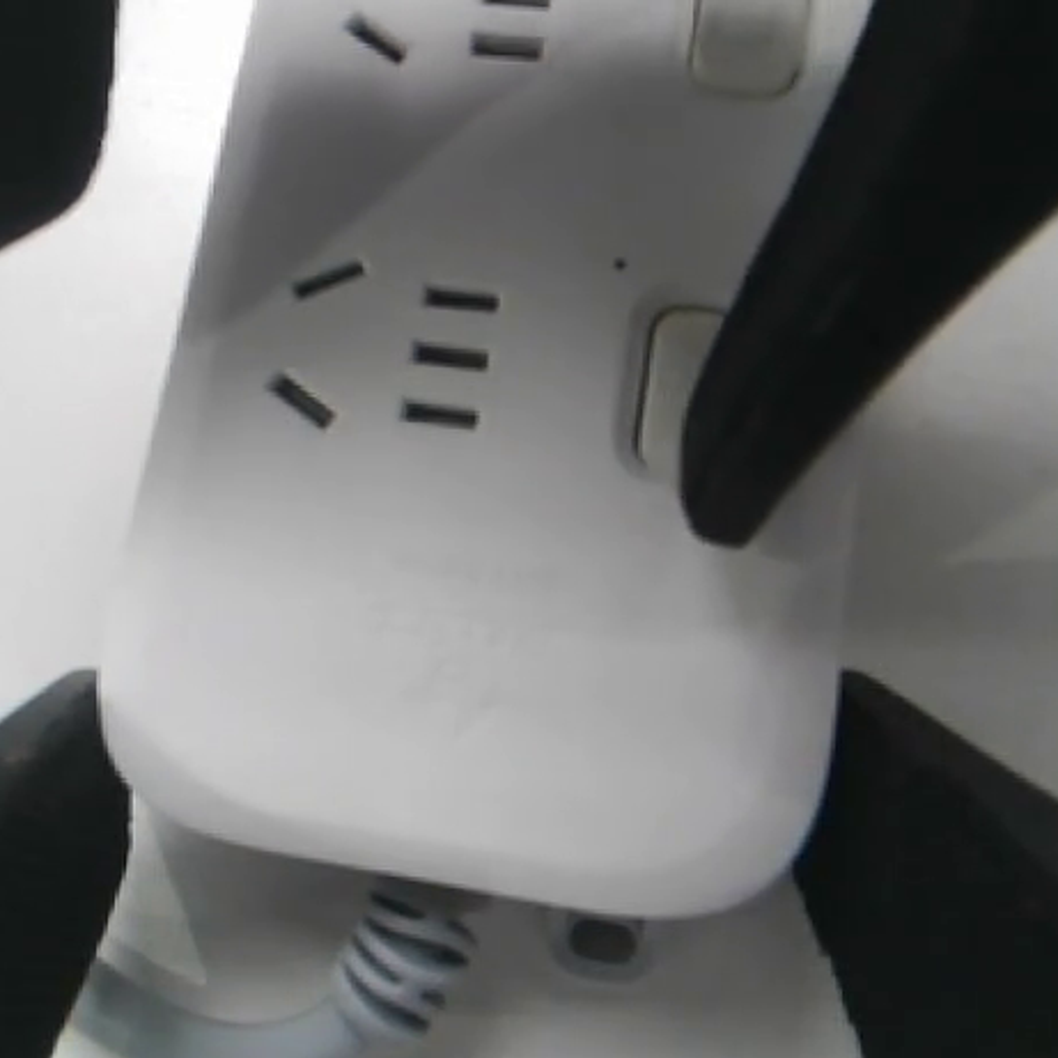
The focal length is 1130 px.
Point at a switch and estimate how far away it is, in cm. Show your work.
Location: (751, 44)
Edge pixels: (693, 42), (805, 51)
Size in the image = √((805 − 693)² + (51 − 42)²) = 112 px
True size ≈ 1.1 cm
Depth = focal length × true size ÷ size in the image = 1130 × 1.1 ÷ 112 = 11.1 cm
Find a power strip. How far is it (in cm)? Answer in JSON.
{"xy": [430, 636], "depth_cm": 10.3}
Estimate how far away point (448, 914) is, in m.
0.114
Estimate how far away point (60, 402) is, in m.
0.148
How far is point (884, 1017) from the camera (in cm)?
8.5
